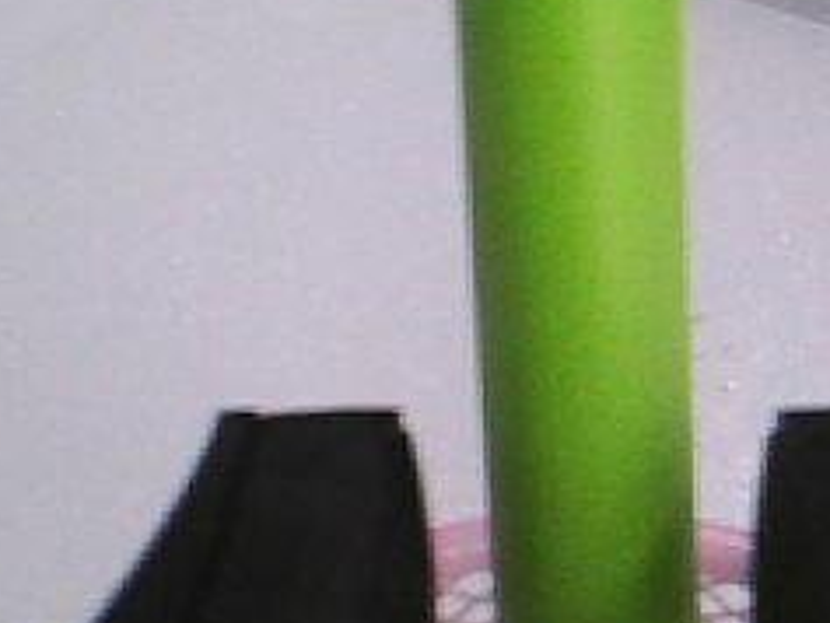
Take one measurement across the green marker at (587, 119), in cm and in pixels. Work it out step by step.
Actual size ~ 1.3 cm
Endpoints: (468, 123), (682, 117)
Size in pixels = sqrt((682 - 468)**2 + (123 - 117)**2) = 214 px
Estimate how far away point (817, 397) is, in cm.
30.3
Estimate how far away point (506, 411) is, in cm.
10.9
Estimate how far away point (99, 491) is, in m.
0.295
